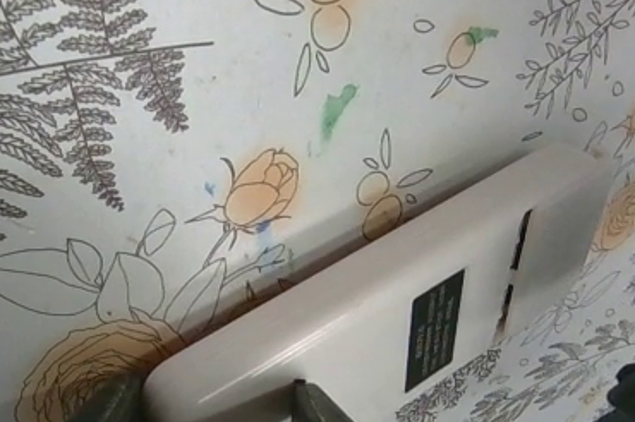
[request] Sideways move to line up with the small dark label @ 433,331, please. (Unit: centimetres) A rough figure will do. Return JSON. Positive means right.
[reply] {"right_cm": 5}
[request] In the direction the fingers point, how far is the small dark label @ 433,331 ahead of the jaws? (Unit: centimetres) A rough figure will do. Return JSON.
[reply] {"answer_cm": 2}
